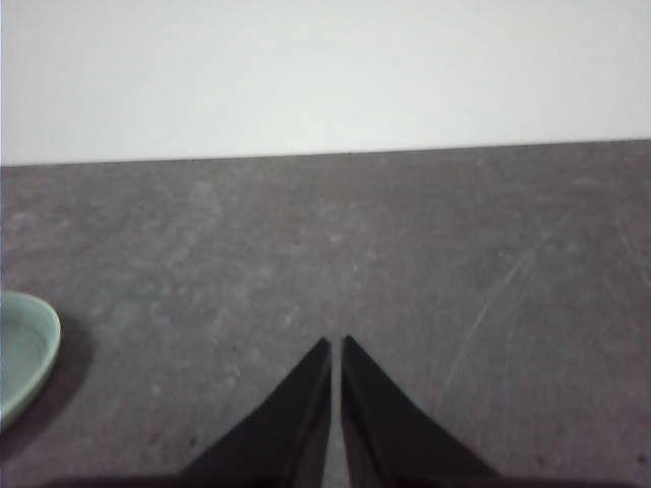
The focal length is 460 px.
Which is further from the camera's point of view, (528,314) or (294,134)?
(294,134)

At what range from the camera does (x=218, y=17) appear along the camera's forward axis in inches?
25.50

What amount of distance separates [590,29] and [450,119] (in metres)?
0.213

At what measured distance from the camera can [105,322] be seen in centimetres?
38.1

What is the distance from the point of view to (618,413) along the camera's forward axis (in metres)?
0.274

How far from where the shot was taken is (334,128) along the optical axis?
2.334 ft

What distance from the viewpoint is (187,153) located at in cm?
74.6

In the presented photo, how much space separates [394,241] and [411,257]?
3.6 centimetres

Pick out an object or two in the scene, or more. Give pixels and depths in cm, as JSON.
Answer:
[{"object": "green plate", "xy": [25, 351], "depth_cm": 34.6}]

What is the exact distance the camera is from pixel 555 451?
255 millimetres

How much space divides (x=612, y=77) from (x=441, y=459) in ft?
2.444

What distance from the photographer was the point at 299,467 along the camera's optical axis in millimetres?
78

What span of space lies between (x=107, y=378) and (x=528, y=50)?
0.648m

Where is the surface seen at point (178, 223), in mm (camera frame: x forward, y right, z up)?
(543, -183, 23)

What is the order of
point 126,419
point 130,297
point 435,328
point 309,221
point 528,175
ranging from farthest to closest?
point 528,175 > point 309,221 > point 130,297 > point 435,328 > point 126,419

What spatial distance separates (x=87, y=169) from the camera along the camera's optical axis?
0.733 meters

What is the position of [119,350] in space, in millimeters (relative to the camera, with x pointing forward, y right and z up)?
(350, -162, -82)

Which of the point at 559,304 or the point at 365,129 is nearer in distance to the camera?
the point at 559,304
